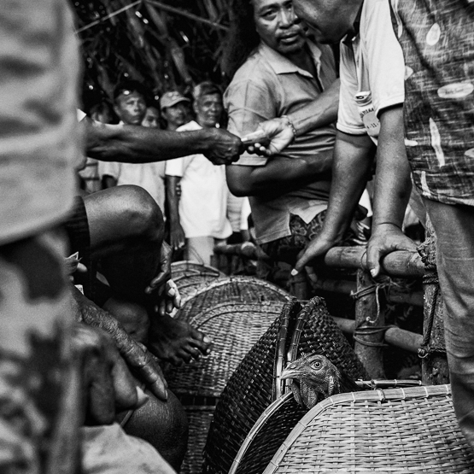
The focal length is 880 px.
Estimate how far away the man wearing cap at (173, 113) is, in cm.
786.3
